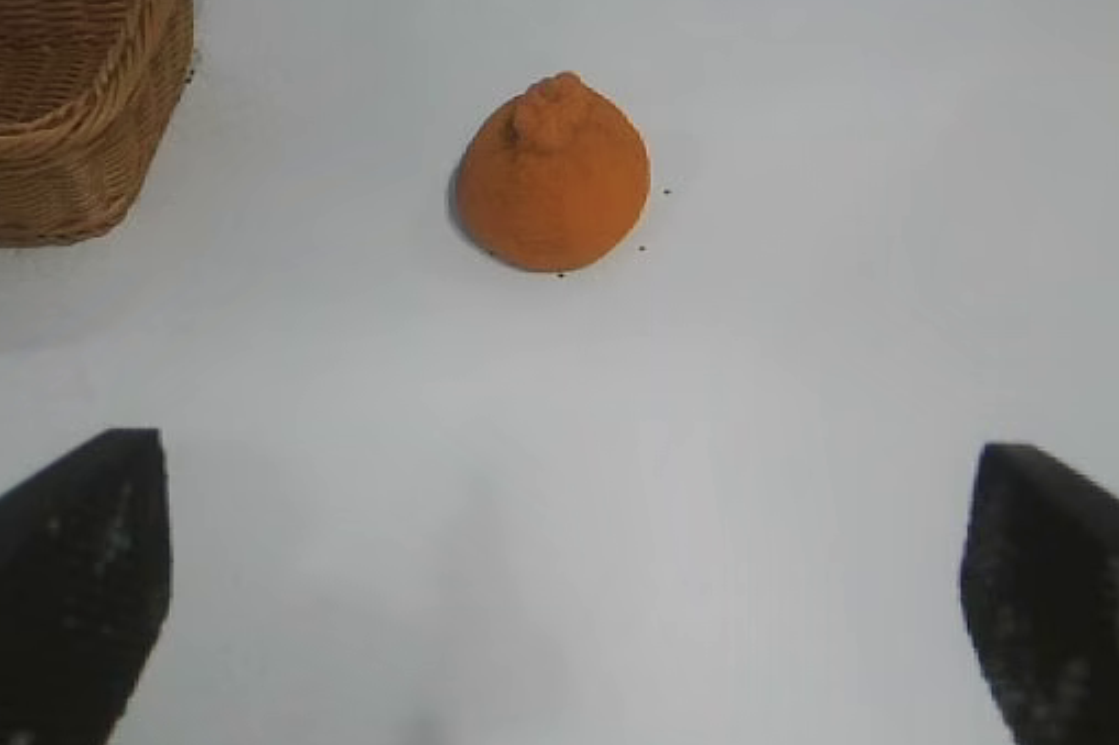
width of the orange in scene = 8 centimeters
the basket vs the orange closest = the orange
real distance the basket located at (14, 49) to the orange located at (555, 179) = 31 centimeters
